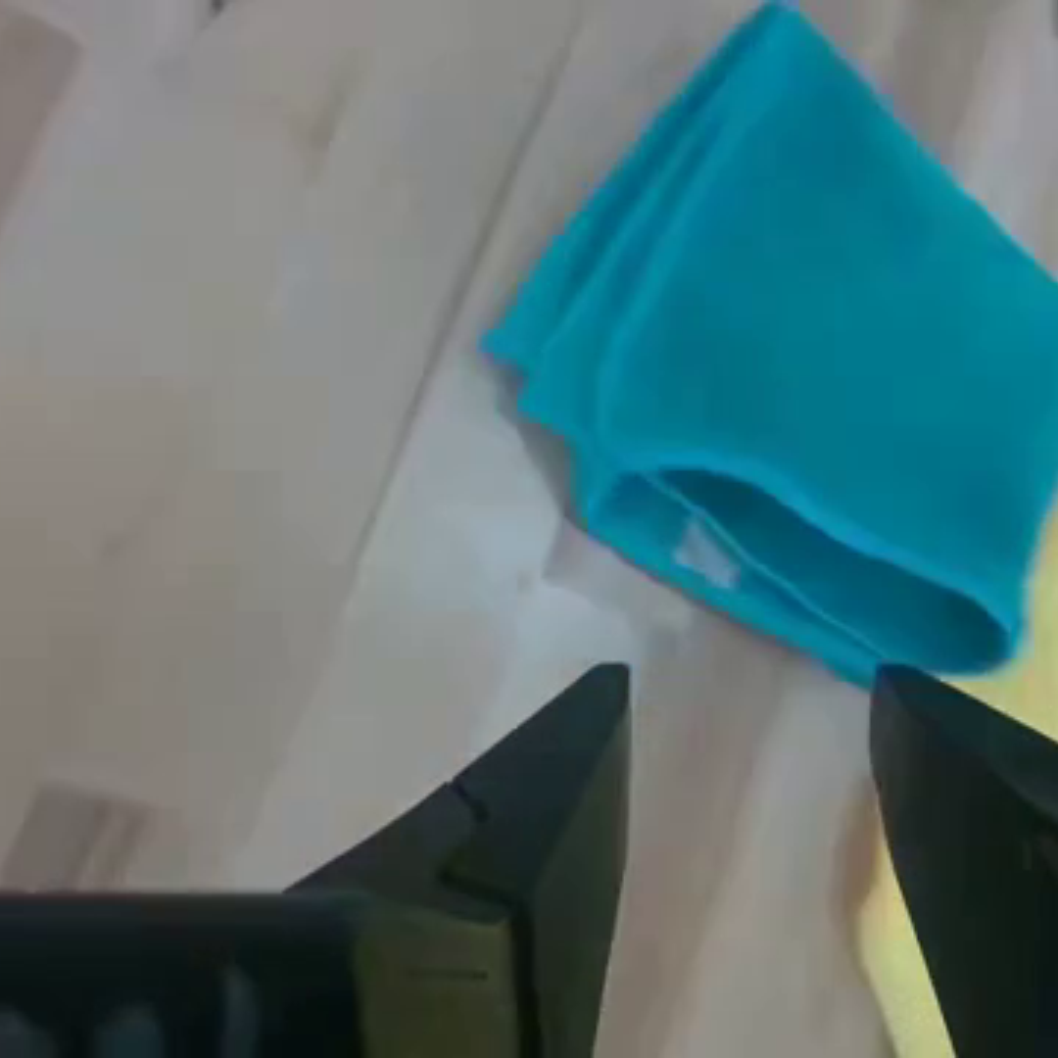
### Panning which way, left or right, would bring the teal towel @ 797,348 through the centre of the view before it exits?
right

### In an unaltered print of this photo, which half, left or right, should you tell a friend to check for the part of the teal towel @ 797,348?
right

